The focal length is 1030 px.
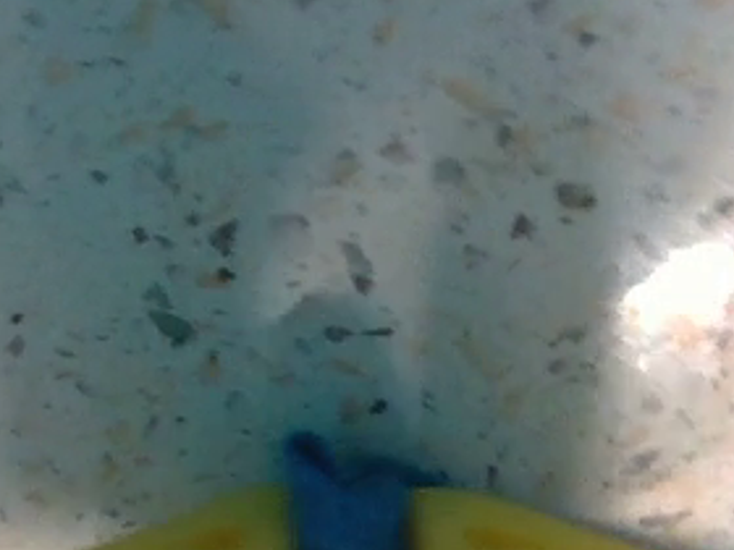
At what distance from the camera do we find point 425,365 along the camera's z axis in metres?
0.087

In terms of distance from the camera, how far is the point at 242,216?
0.262ft

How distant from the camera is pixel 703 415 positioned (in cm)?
9.1

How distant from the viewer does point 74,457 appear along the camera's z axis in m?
0.092

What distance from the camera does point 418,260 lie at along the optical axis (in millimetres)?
82

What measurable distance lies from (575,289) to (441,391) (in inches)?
0.57

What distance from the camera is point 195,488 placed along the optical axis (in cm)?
9.4

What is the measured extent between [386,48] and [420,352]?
0.088 feet

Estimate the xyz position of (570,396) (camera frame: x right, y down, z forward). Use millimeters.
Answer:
(17, 10, 90)

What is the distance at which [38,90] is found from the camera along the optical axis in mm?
74

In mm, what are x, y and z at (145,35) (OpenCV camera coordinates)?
(-16, -17, 72)

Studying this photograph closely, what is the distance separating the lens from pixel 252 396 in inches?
3.49

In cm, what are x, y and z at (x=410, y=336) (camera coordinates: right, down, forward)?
(0.4, 0.5, 8.6)

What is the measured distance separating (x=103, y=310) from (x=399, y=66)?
0.032 meters

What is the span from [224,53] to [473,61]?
0.059ft

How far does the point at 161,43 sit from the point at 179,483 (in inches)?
1.61

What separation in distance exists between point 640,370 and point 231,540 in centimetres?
3.6

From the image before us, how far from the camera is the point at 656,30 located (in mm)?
73
